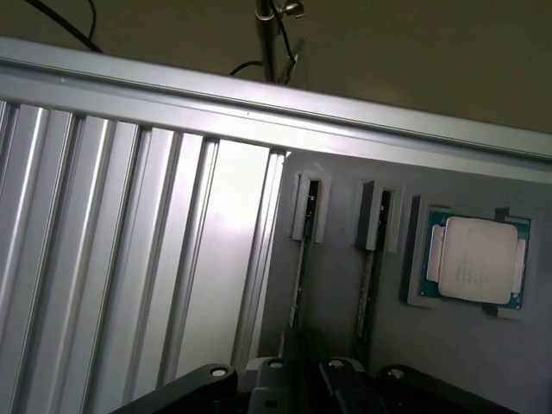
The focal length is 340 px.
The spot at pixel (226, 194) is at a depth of 8 in.
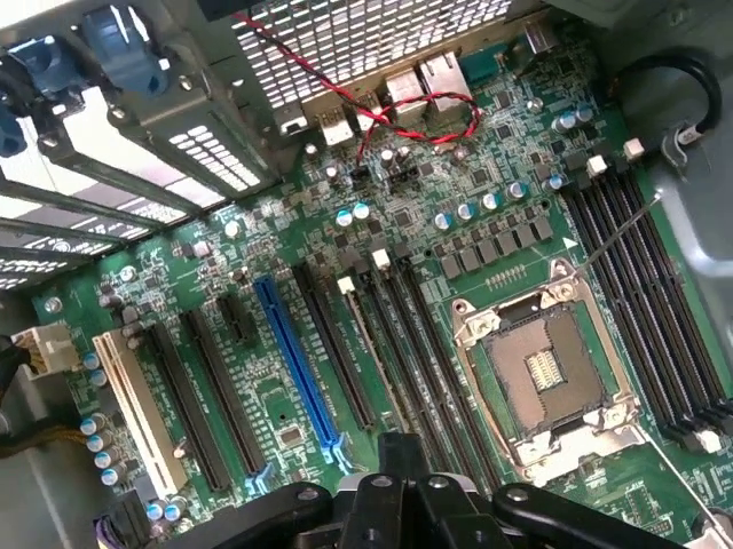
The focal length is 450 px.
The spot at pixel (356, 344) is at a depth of 9 in.
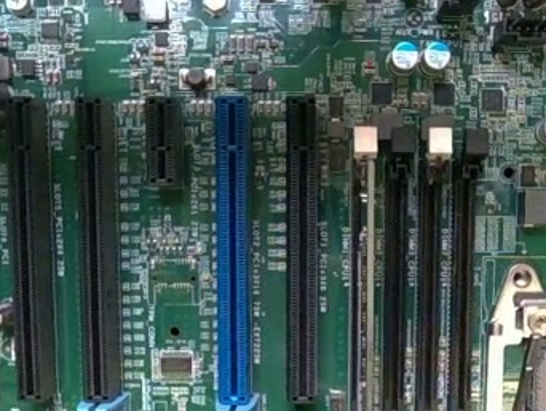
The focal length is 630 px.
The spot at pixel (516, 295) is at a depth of 7 in.
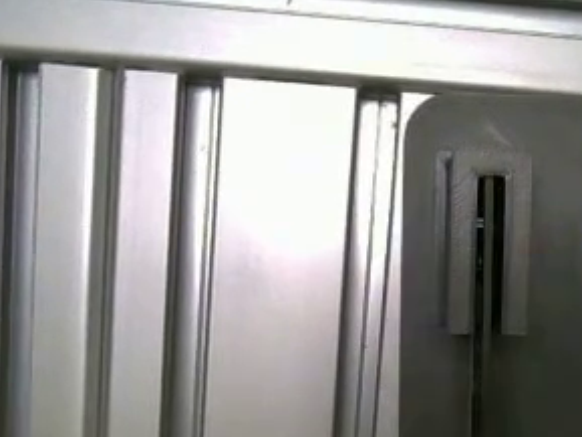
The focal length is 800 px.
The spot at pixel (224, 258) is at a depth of 7 in.
